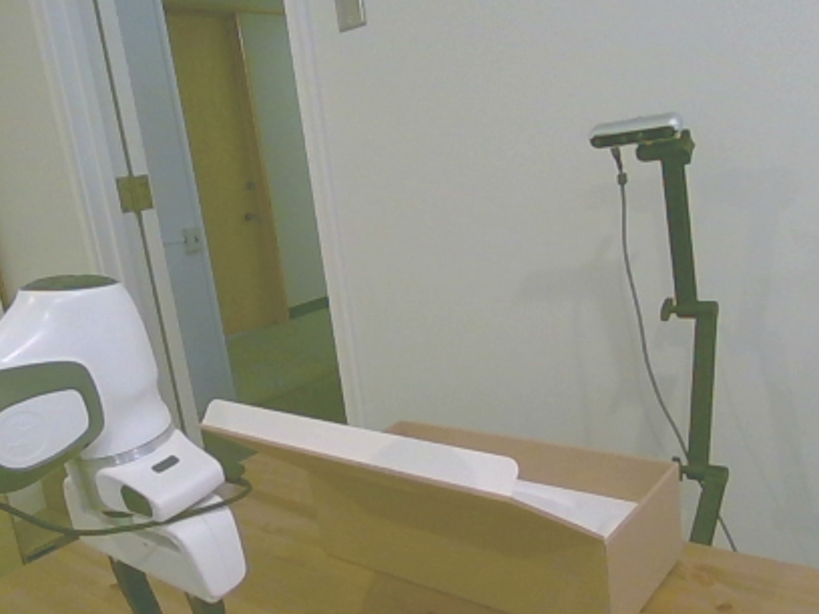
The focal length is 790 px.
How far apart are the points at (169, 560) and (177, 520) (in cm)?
6.0
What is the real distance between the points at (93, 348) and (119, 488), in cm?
11.0
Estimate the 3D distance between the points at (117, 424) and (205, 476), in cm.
7.7
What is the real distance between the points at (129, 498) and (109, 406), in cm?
7.2
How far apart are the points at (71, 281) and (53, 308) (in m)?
0.03
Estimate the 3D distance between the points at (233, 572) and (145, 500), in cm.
9.1
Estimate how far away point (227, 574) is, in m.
0.61
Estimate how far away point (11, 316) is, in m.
0.56
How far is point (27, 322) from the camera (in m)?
0.55
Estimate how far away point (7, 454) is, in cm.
51.9
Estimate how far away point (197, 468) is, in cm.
60.8
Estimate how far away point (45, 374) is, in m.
0.54
